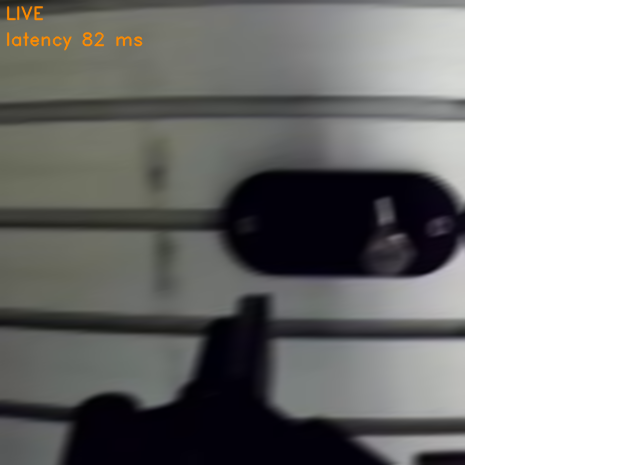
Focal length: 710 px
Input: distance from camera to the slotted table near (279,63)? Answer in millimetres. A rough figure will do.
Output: The slotted table near (279,63) lies at roughly 298 millimetres from the camera.
